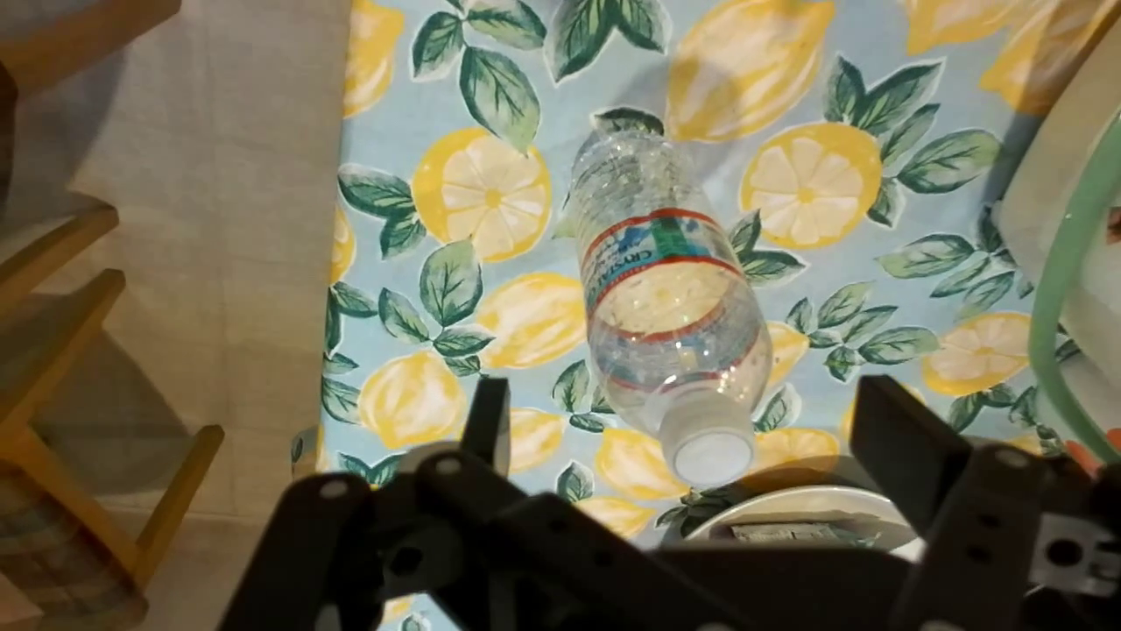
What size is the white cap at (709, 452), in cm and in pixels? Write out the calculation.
True span: about 3.0 cm
Edges: (695, 390), (718, 486)
Span in pixels = sqrt((718 - 695)^2 + (486 - 390)^2) = 99 px
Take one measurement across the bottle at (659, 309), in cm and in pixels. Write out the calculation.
True span: about 5.8 cm
Edges: (587, 337), (744, 277)
Span in pixels = sqrt((744 - 587)^2 + (337 - 277)^2) = 168 px
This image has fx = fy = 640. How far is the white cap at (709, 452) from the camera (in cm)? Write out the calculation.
Depth = focal length * true span / span in pixels = 640 * 3.0 / 99 = 19.4 cm
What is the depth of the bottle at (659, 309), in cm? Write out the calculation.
Depth = focal length * true span / span in pixels = 640 * 5.8 / 168 = 22.1 cm
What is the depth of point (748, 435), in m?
0.187
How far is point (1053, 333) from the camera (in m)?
0.303
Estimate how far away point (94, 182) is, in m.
1.110
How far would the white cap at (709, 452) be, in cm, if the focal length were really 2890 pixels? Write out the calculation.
Depth = focal length * true span / span in pixels = 2890 * 3.0 / 99 = 87.6 cm
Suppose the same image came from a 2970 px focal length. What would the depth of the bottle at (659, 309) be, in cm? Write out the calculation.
Depth = focal length * true span / span in pixels = 2970 * 5.8 / 168 = 102.5 cm
